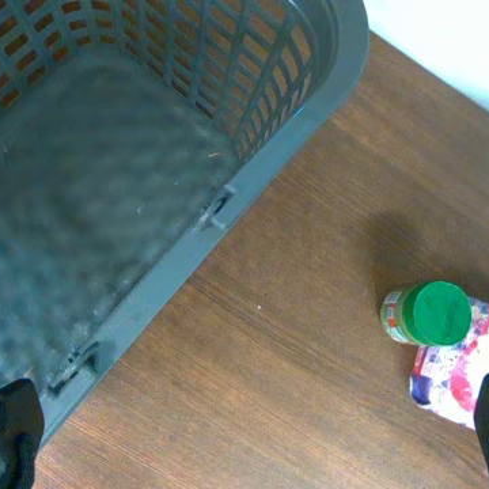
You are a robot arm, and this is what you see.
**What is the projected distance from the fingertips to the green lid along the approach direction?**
30.4 cm.

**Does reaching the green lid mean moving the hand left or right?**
Right.

